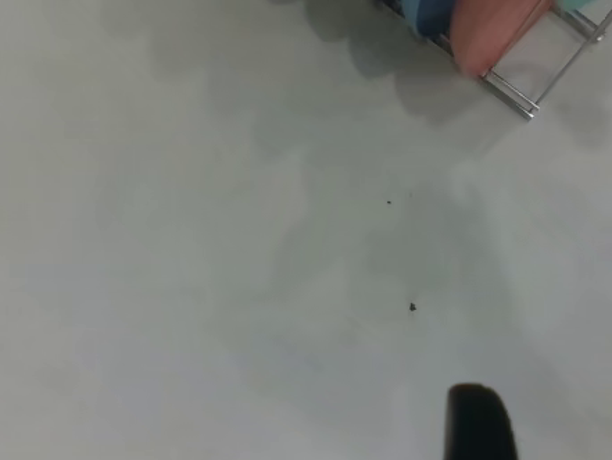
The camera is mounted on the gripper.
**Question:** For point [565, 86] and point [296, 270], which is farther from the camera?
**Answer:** point [565, 86]

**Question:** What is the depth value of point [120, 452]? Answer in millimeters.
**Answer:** 426 mm

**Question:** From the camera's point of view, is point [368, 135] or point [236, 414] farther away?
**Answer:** point [368, 135]

